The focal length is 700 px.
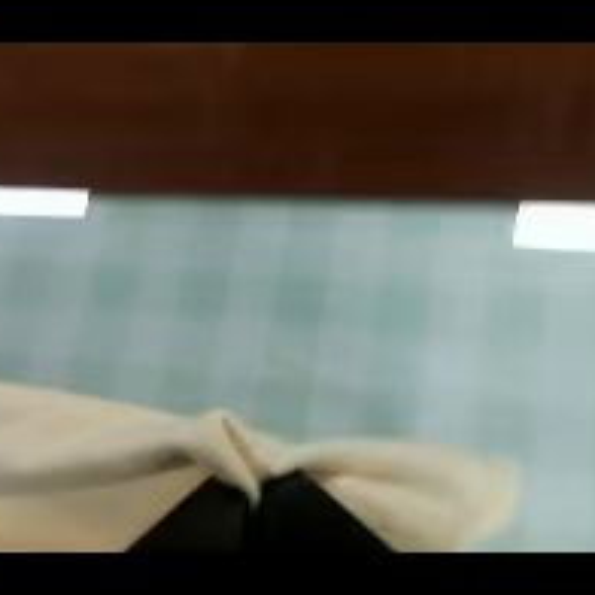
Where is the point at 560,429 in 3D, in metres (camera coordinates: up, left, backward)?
(-0.087, -0.172, -0.467)

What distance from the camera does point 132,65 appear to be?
23.07 inches

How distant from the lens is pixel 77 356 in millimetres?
538

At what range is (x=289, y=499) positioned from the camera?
0.509 ft

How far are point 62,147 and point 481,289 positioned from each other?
1.226ft

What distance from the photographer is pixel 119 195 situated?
59.1 centimetres

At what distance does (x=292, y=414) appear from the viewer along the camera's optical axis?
498 millimetres

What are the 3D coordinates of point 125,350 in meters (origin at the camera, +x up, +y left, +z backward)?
(-0.041, 0.134, -0.534)

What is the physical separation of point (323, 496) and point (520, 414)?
35.0 centimetres

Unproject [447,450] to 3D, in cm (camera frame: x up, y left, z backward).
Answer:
(-10.3, -10.1, -47.1)

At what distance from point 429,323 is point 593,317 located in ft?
0.355

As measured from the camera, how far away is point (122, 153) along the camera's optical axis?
1.973ft

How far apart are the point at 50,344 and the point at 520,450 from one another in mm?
360

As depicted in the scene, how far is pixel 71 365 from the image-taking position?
0.536 metres

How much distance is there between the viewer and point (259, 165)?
0.579 meters

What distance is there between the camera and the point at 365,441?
0.482m

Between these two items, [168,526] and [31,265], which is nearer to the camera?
[168,526]

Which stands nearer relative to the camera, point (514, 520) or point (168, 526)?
point (168, 526)

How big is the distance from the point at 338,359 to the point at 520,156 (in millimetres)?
207

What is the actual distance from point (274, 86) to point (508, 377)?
0.966ft
